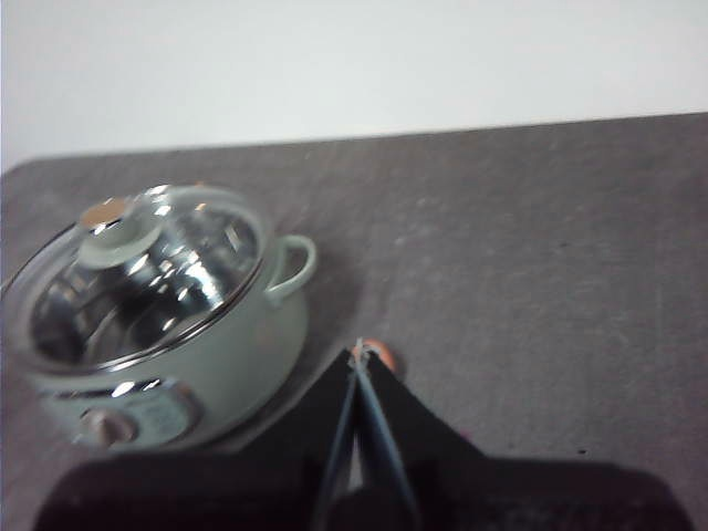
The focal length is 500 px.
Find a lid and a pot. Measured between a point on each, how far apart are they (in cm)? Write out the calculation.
Lid: at (151, 264), depth ≈ 49.7 cm
Pot: at (158, 318), depth ≈ 51.9 cm
Gap across the image ≈ 5.5 cm
Depth gap = 51.9 - 49.7 = 2.2 cm
Total distance = √(gap across the image² + depth gap²) = √(5.5² + 2.2²) = 5.9 cm
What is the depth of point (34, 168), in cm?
94.6
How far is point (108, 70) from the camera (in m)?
0.823
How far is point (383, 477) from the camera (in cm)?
9.0
